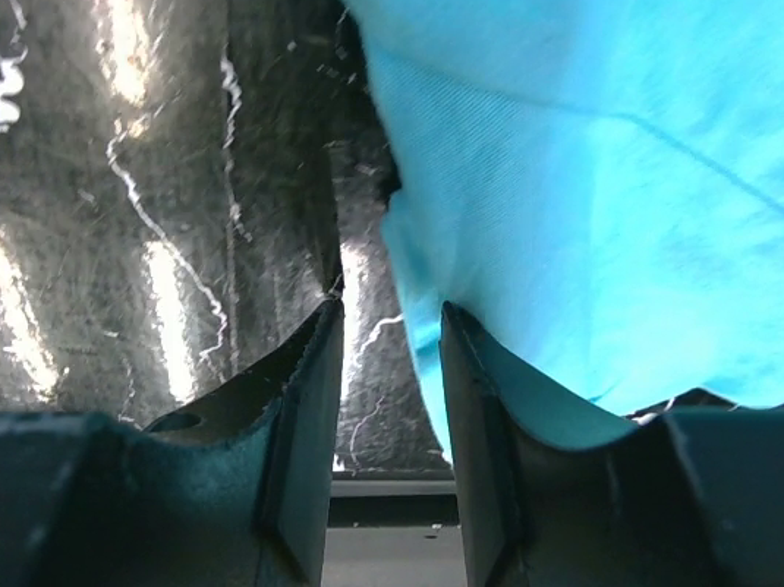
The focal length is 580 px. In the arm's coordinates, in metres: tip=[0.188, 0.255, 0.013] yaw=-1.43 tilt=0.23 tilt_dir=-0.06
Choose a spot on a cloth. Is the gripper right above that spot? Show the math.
Cloth: at (614, 68)
Where the gripper would land: (389, 298)
Offset right in the picture ≈ 0.045 m
Offset up in the picture ≈ 0.065 m
Picture right, in the arm's axes = (cos(yaw), sin(yaw)) = (cos(-1.43), sin(-1.43)) = (0.140, -0.990)
Picture up, in the arm's axes = (-sin(yaw), cos(yaw)) = (0.990, 0.140)
Move = offset right · picture right + offset up · picture up = 0.045 · (0.140, -0.990) + 0.065 · (0.990, 0.140) = (0.071, -0.035) m
Goal = tip + move = (0.188, 0.255) + (0.071, -0.035) = (0.259, 0.220) m
Distance to move = √(0.071² + (-0.035)²) = 0.079 m
Lined up (within 0.02 m)? 0.079 ≥ 0.02, so no
